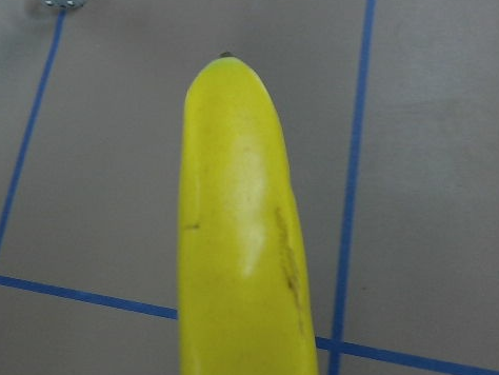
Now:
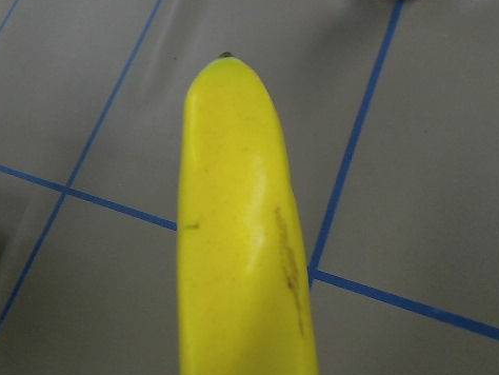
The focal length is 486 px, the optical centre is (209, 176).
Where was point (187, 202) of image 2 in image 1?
moved
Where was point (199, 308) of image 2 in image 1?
moved
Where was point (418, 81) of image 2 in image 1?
[77, 89]
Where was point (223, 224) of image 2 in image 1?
moved
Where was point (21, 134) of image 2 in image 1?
out of view
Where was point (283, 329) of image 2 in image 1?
moved
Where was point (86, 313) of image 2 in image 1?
out of view
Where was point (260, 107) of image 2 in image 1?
moved
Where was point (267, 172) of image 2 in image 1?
moved
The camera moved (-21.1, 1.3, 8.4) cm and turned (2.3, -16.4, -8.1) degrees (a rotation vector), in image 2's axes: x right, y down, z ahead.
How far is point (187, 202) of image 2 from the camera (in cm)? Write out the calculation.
Match in image 1: it moved, so can't triangulate
Estimated depth ~ 15.2 cm
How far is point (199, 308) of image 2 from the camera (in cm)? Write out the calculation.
Match in image 1: it moved, so can't triangulate
Estimated depth ~ 13.5 cm
